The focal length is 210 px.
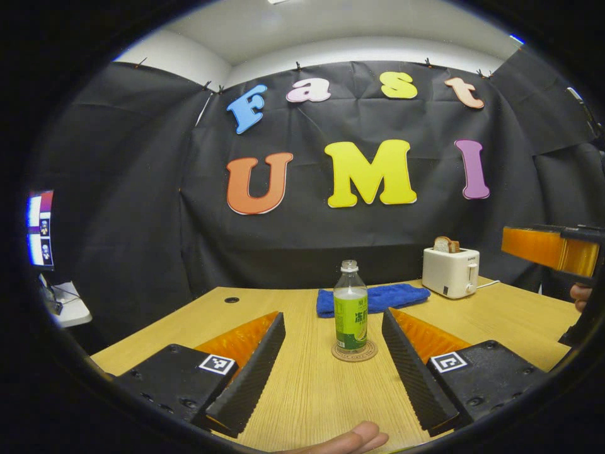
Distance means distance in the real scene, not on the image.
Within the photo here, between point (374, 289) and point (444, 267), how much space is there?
0.226 meters

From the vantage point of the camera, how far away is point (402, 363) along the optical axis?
0.254 feet

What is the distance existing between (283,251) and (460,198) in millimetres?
711

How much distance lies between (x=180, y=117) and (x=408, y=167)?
1.112m

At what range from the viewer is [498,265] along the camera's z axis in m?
0.499

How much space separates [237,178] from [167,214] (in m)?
0.349

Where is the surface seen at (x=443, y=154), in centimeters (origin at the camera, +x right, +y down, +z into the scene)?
(55.2, -34.0, 61.1)

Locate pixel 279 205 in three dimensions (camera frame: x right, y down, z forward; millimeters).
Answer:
(-87, -91, 743)

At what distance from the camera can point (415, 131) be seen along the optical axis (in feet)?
2.125

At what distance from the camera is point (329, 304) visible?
19.62 inches

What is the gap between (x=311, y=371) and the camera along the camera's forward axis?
0.244m

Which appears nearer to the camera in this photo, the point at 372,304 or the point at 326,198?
the point at 372,304

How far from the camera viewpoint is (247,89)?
0.873 m

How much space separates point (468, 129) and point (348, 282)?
0.907 metres

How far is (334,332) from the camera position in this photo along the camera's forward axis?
37.3 centimetres

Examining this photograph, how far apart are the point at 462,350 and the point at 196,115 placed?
1296mm

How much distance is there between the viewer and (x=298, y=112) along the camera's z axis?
77.7 centimetres

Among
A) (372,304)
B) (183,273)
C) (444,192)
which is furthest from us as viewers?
(183,273)

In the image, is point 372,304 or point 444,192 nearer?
point 372,304

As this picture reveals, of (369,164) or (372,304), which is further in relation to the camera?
(369,164)

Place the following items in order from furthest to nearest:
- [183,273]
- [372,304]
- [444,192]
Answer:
[183,273] > [444,192] > [372,304]

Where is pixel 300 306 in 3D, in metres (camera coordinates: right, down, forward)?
(-0.012, 0.260, 0.541)

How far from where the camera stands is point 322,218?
70.6 cm
